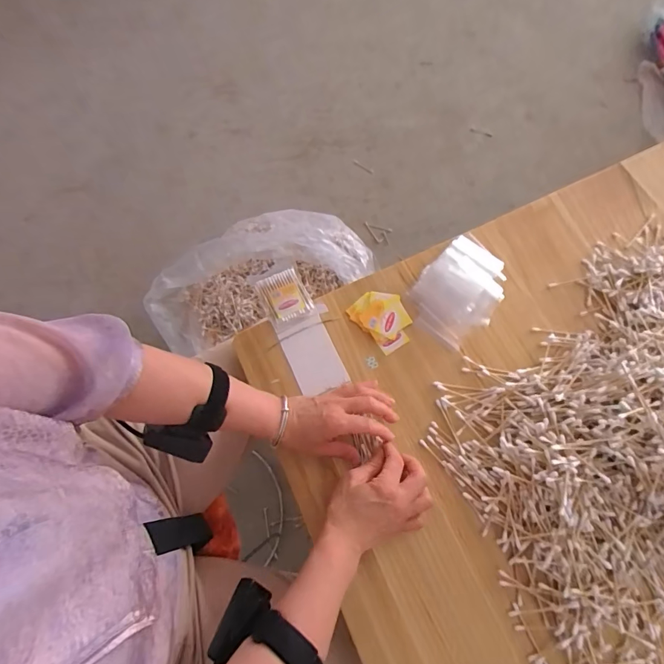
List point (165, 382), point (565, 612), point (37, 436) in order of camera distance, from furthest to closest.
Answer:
point (565, 612)
point (165, 382)
point (37, 436)

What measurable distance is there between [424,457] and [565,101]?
1.35 metres

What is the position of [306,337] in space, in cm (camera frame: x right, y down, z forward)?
(-3.4, 0.8, 53.8)

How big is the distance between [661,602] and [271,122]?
59.61 inches

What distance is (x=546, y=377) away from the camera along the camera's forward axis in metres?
0.49

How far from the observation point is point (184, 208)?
1.32 meters

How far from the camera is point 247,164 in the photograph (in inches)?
51.68

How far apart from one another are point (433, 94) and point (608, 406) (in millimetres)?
1318

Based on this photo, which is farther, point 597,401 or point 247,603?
point 597,401

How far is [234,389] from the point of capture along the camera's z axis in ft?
1.42

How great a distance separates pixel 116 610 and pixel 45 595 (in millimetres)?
46

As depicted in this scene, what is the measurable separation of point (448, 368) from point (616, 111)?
129.1cm

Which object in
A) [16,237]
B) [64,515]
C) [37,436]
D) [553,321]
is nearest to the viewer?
[64,515]

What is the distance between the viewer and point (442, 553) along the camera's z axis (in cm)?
45.4

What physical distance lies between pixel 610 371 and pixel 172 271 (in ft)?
2.85

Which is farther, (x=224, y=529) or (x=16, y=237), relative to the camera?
(x=16, y=237)

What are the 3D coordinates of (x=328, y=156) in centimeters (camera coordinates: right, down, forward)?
(-1.0, -53.9, 126.0)

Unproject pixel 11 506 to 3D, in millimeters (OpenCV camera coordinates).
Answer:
(-169, 92, 217)

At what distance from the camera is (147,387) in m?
0.37

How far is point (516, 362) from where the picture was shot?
51.2 centimetres

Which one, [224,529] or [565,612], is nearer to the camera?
[565,612]

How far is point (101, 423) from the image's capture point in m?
0.48

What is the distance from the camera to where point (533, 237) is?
563 millimetres
